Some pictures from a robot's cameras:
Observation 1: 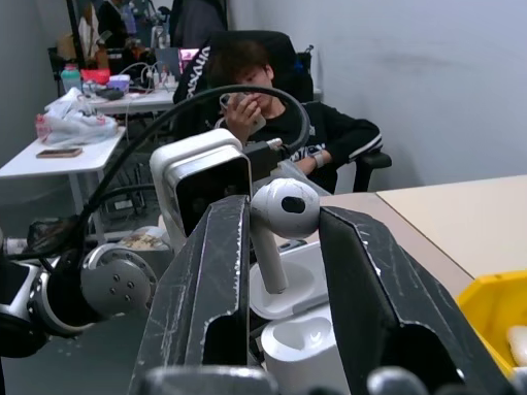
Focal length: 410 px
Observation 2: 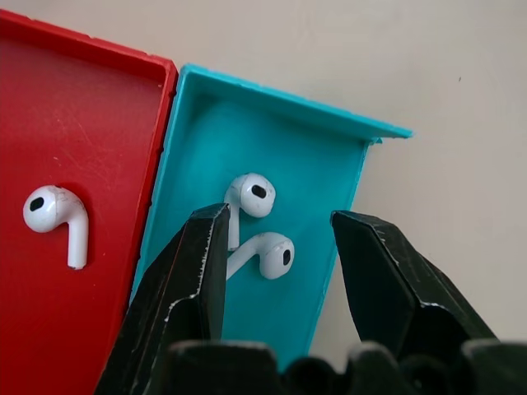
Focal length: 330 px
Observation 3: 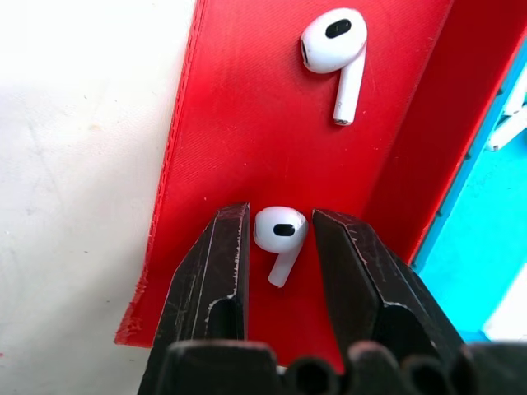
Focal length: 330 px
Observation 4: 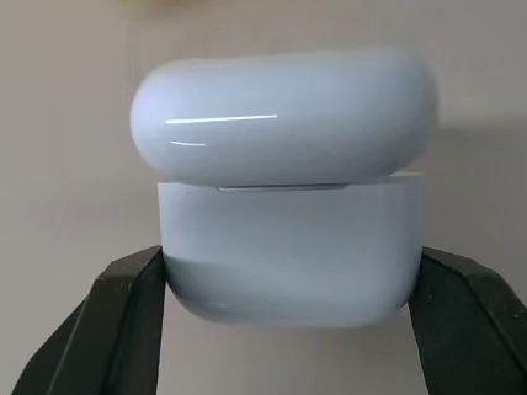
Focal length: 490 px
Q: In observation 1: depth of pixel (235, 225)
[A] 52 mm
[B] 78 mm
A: [B]
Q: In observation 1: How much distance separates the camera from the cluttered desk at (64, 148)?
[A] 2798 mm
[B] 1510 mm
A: [B]
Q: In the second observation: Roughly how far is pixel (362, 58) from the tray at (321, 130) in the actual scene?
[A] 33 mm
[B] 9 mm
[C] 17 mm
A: [A]
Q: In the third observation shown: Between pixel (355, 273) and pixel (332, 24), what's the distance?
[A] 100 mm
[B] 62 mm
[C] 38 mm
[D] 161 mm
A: [B]
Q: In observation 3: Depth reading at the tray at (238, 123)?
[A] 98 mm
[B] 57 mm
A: [A]
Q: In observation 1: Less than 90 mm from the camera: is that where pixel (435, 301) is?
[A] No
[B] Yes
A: [B]
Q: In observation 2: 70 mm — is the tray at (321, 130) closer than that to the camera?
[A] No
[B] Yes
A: [A]
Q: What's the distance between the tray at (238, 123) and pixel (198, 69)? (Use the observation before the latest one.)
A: 19 mm
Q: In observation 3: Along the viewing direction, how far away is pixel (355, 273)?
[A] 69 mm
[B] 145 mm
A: [A]
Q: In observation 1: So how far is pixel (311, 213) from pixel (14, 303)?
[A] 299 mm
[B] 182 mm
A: [A]
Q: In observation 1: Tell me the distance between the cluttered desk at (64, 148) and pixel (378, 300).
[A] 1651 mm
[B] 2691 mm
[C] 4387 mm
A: [A]
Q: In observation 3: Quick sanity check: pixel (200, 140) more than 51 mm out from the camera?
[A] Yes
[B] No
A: [A]
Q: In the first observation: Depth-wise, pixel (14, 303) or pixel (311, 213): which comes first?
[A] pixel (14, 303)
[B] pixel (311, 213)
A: [B]
